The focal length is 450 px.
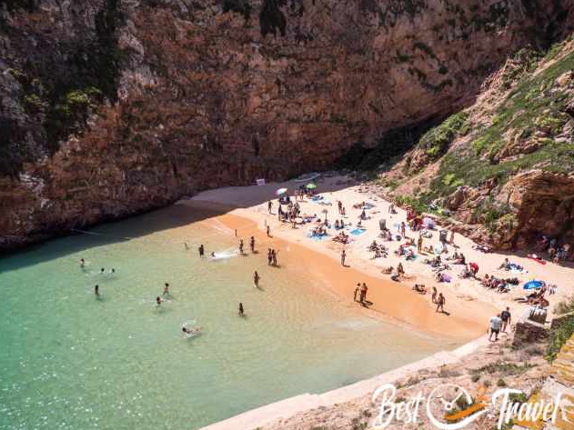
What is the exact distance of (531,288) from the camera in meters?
21.1

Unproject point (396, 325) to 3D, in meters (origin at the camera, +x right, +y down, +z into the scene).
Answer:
(4.93, 5.01, 20.24)

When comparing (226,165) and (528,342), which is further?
(226,165)

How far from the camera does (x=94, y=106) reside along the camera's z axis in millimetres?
33255

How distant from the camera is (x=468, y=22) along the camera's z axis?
3897 centimetres

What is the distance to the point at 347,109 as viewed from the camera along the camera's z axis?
42.7 metres

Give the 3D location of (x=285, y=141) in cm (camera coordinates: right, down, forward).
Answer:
(-17, -692, 4212)

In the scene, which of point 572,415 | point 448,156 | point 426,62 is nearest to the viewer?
point 572,415

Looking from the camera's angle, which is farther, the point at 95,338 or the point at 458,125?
the point at 458,125

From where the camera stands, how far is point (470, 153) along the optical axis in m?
31.5

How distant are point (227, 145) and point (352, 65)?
1383cm

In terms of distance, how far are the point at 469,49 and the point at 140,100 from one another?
28.4 metres

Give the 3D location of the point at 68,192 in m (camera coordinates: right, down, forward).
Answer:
(-15.46, -1.61, 31.80)

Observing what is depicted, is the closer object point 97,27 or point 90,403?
point 90,403

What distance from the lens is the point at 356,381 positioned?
16233 millimetres

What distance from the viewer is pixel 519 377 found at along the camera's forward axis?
10.3m

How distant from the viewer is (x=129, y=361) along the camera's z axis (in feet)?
59.3

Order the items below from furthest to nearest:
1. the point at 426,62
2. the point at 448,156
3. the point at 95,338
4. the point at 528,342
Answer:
1. the point at 426,62
2. the point at 448,156
3. the point at 95,338
4. the point at 528,342

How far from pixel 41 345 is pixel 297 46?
32406mm

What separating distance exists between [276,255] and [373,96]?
21639 millimetres

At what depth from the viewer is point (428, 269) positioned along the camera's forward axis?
2478cm

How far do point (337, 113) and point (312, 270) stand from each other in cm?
2100

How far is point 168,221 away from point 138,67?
42.0 feet
